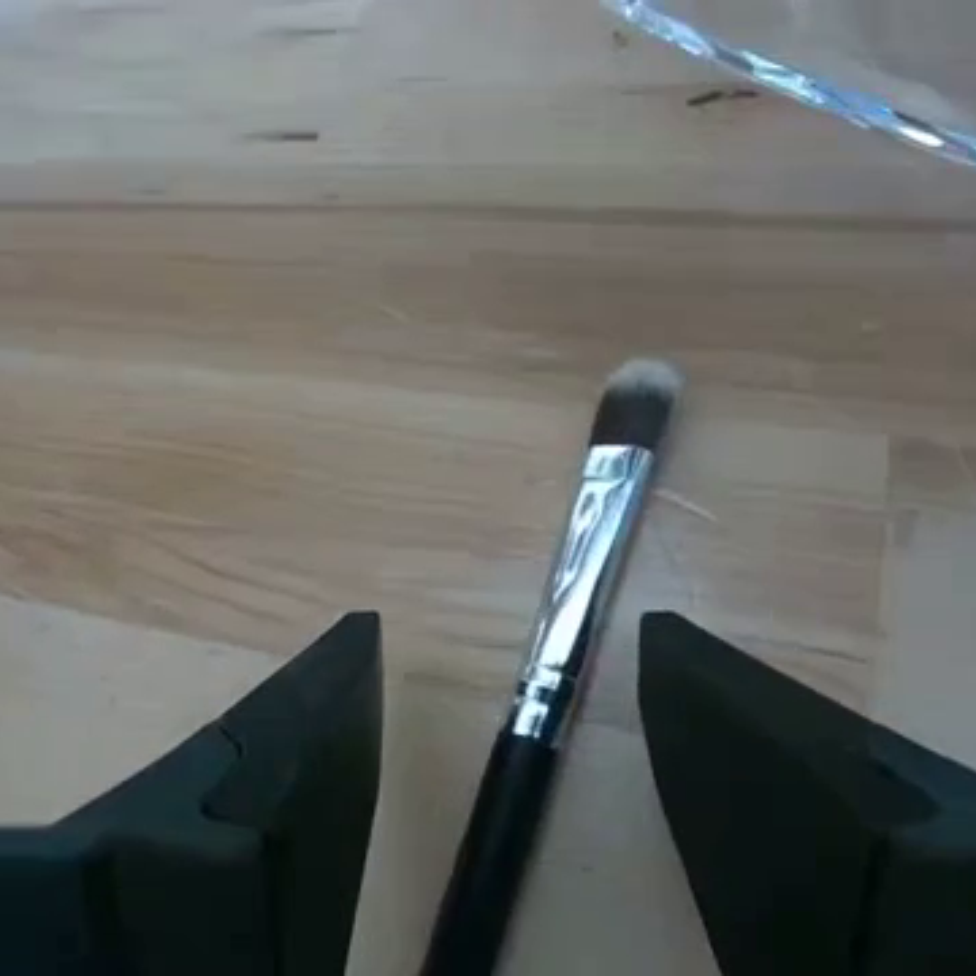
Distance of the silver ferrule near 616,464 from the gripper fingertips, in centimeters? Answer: 2.5 centimeters
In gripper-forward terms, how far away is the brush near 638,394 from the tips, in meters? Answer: 0.013 meters
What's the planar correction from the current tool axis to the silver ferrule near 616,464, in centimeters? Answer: 1.3 centimeters to the right, 2.1 centimeters up
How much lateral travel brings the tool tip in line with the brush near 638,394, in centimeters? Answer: 1.6 centimeters to the right
